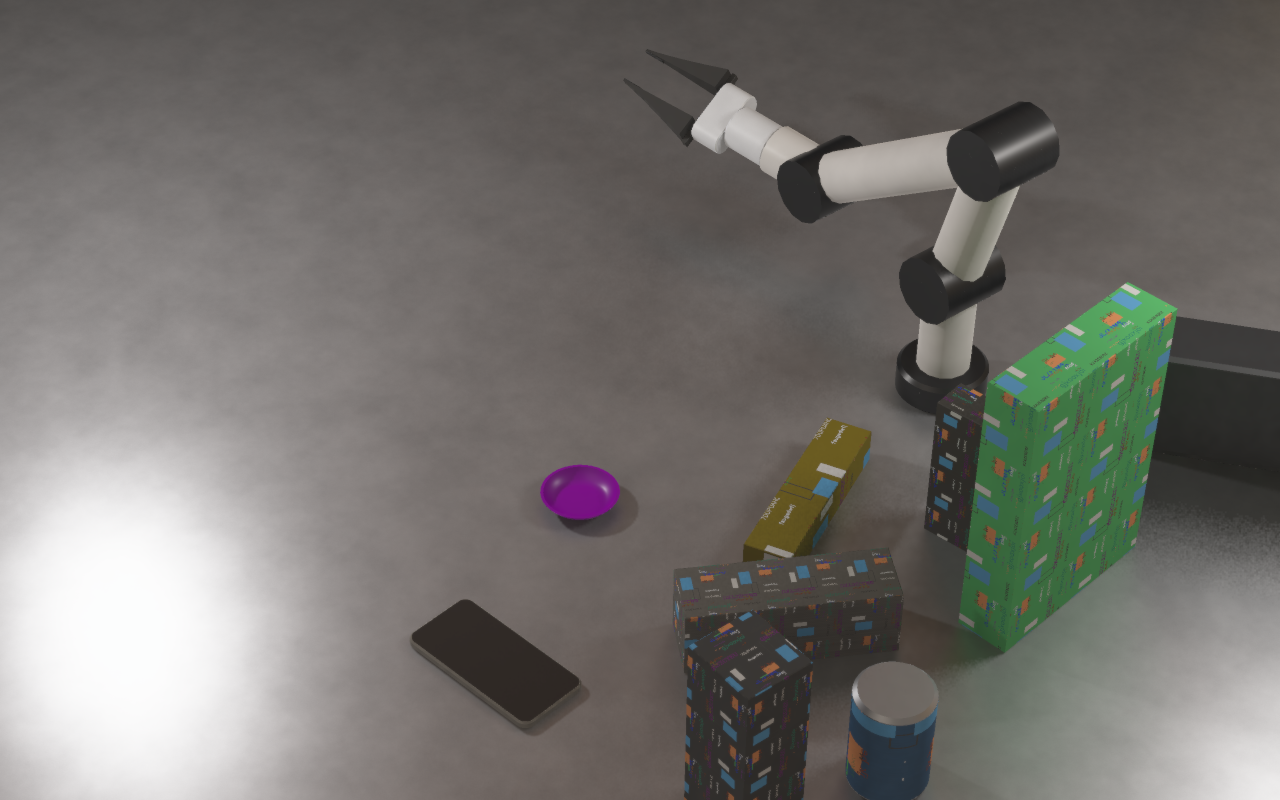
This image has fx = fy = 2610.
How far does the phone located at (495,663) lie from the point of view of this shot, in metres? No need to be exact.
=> The depth is 2.4 m.
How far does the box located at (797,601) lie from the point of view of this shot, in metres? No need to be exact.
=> The depth is 2.4 m.
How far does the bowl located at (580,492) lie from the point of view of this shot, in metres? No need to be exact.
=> The depth is 2.6 m.
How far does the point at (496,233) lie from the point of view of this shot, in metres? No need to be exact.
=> The depth is 2.9 m.
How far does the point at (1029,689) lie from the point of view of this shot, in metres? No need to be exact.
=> The depth is 2.4 m.
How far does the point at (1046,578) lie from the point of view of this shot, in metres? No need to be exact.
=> The depth is 2.4 m.
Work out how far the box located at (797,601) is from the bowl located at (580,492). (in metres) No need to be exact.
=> Somewhere around 0.3 m.
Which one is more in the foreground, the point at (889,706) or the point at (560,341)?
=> the point at (889,706)
